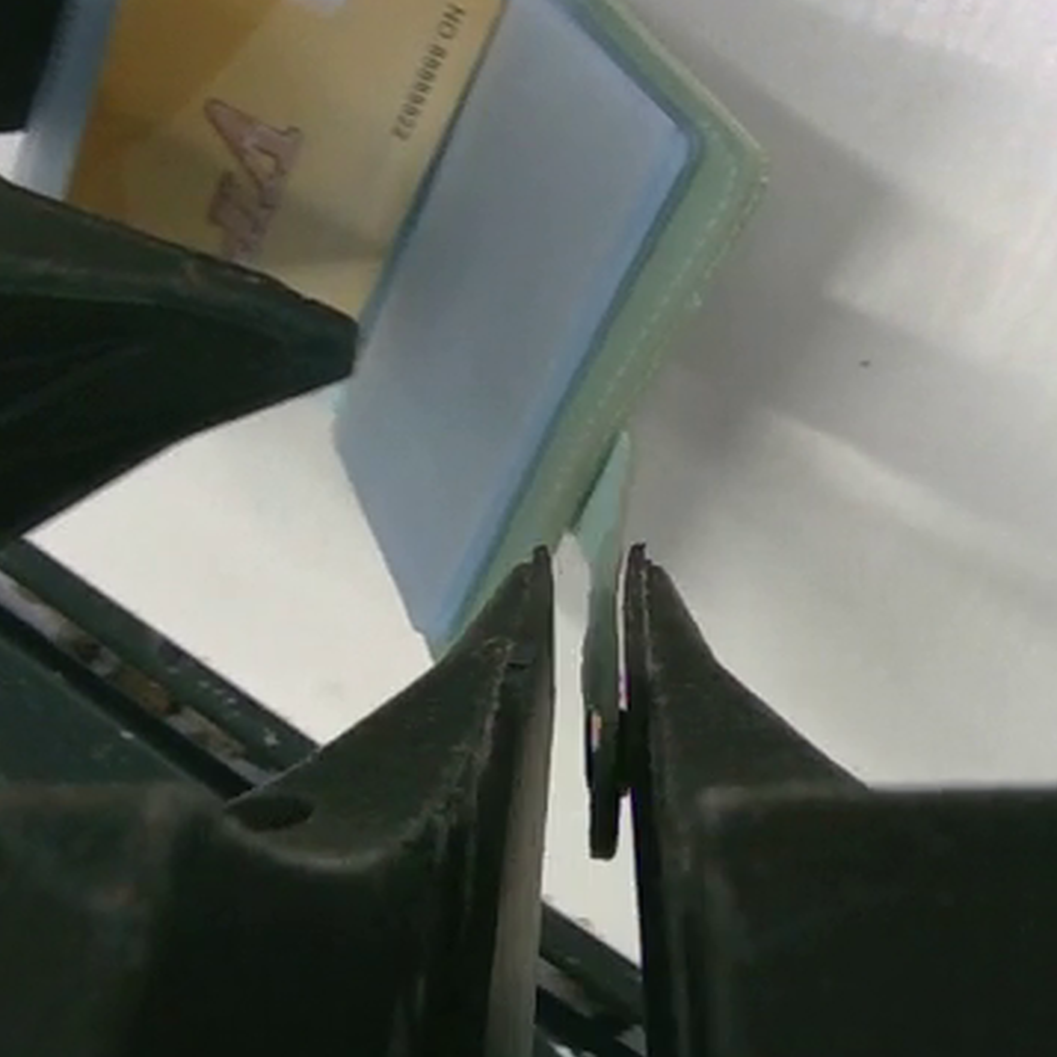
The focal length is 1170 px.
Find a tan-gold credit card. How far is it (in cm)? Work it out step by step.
Pixel: (291, 54)
Endpoints: (116, 18), (435, 154)
Size in pixels = √((435 − 116)² + (154 − 18)²) = 347 px
Real size ≈ 5.2 cm
Depth = focal length × real size ÷ size in pixels = 1170 × 5.2 ÷ 347 = 17.5 cm
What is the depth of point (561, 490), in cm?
16.8
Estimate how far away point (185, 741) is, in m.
0.29
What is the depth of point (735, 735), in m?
0.09
